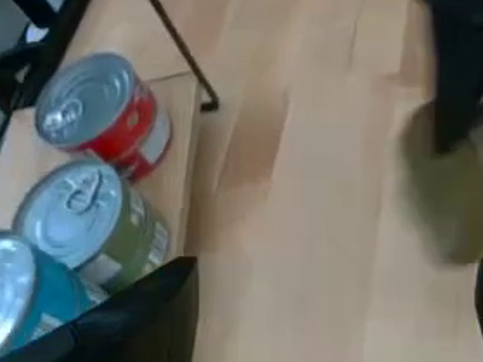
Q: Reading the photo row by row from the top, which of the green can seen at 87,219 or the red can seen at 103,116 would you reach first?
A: the red can
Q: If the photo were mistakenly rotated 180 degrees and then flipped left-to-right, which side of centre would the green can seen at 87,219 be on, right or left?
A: left
